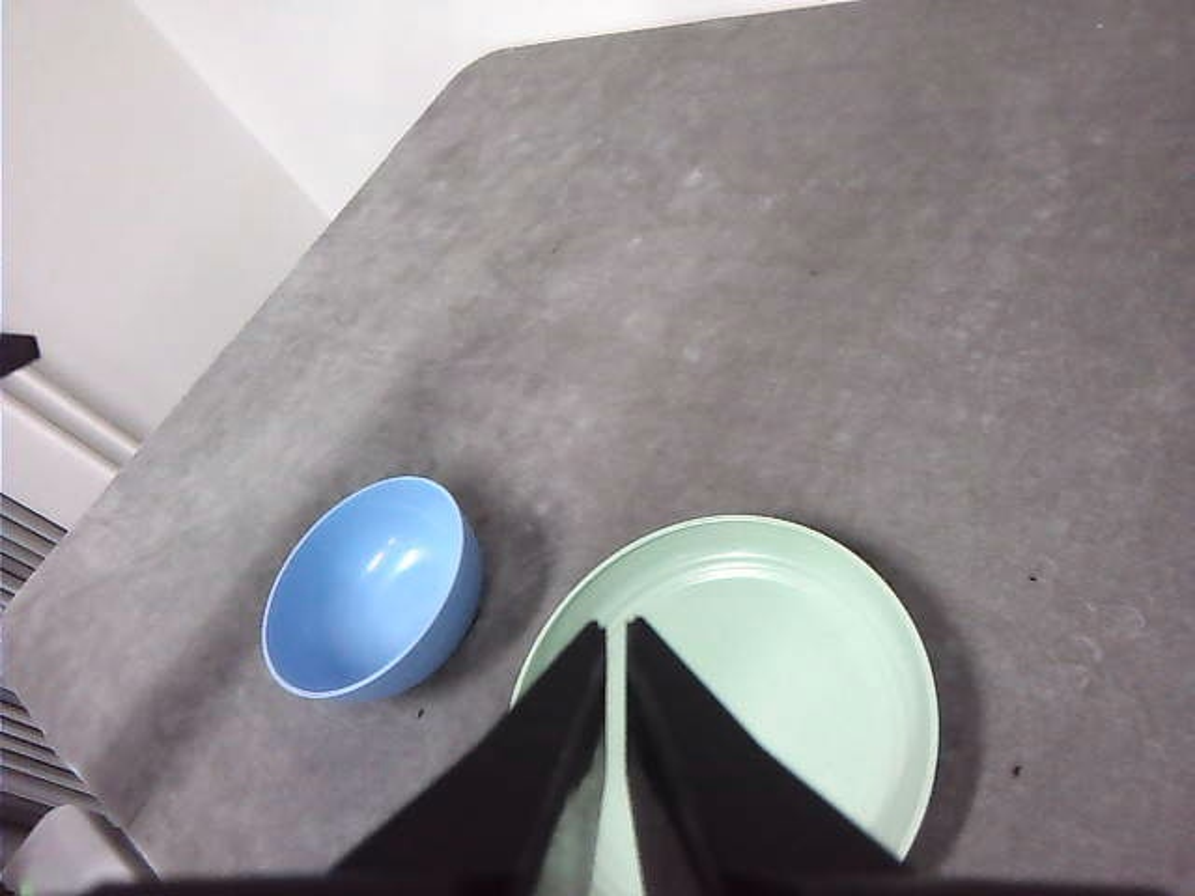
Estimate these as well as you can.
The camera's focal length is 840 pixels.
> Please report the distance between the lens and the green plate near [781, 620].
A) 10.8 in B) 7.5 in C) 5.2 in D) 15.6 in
D
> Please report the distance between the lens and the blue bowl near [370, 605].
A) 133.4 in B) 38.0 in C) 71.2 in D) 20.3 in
D
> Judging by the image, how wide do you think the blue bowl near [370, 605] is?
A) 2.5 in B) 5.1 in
B
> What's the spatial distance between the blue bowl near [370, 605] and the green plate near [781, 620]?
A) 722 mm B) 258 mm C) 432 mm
B
